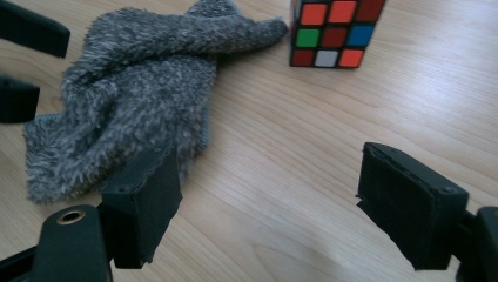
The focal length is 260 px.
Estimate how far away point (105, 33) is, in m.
0.15
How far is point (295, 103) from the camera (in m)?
0.19
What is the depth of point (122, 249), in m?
0.07
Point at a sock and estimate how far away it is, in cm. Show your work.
Location: (123, 100)
Opposite edges: (81, 56), (206, 144)
Span in pixels = √((206 - 81)² + (144 - 56)²) = 153 px
Actual span ≈ 8.6 cm
Depth = focal length × actual span / span in pixels = 260 × 8.6 / 153 = 14.6 cm
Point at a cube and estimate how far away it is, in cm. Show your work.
Location: (337, 32)
Opposite edges: (291, 34), (372, 34)
Span in pixels = 372 - 291 = 81 px
Actual span ≈ 5.7 cm
Depth = focal length × actual span / span in pixels = 260 × 5.7 / 81 = 18.3 cm
